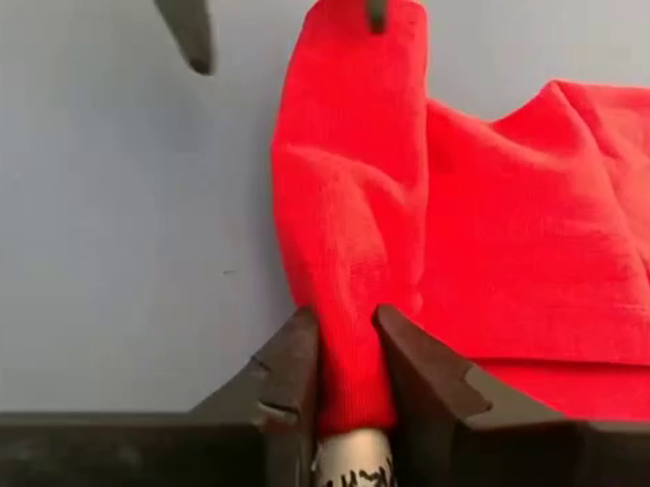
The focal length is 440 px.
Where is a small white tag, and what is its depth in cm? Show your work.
Pixel: (352, 459)
Edges: (317, 457), (392, 457)
Size in the image = 392 - 317 = 75 px
Real size: about 1.4 cm
Distance from the camera = focal length * real size / size in the image = 440 * 1.4 / 75 = 8.2 cm
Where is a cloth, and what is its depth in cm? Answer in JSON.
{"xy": [536, 225], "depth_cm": 12.9}
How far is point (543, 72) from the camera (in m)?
0.178
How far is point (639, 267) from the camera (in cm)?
12.6
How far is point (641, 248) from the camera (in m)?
0.132
